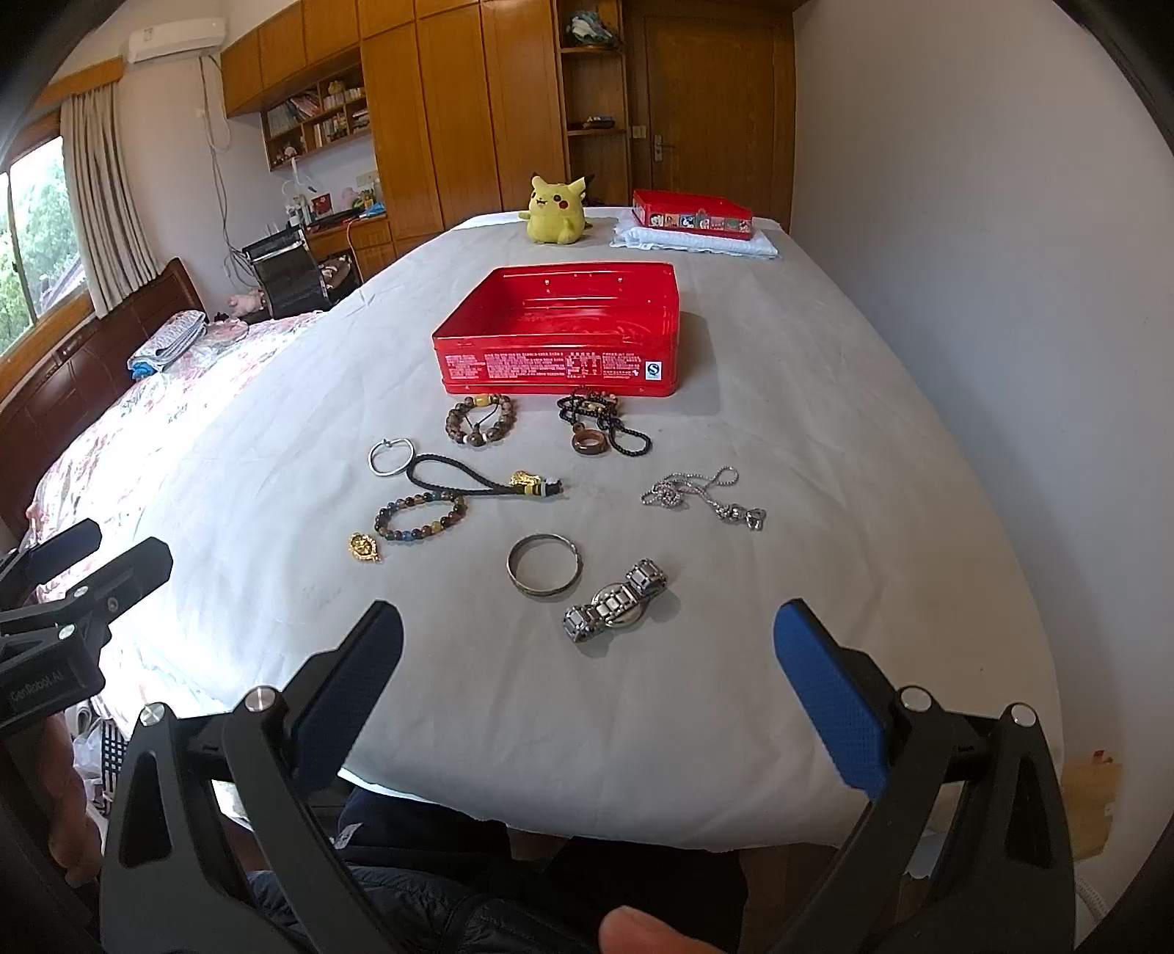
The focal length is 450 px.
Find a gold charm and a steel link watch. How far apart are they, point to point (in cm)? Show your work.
Gold charm: pixel (478, 481), depth ~ 35.8 cm
Steel link watch: pixel (615, 611), depth ~ 26.2 cm
Gap in the image plane ~ 13.1 cm
Depth gap = 35.8 - 26.2 = 9.6 cm
Total distance = sqrt(gap in the image plane**2 + depth gap**2) = sqrt(13.1**2 + 9.6**2) = 16.2 cm
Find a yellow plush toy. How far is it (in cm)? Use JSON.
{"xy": [555, 211], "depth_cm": 81.6}
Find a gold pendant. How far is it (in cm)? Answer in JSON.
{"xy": [364, 547], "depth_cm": 31.0}
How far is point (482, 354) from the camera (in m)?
0.424
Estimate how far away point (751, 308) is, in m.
0.590
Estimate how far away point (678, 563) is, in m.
0.293
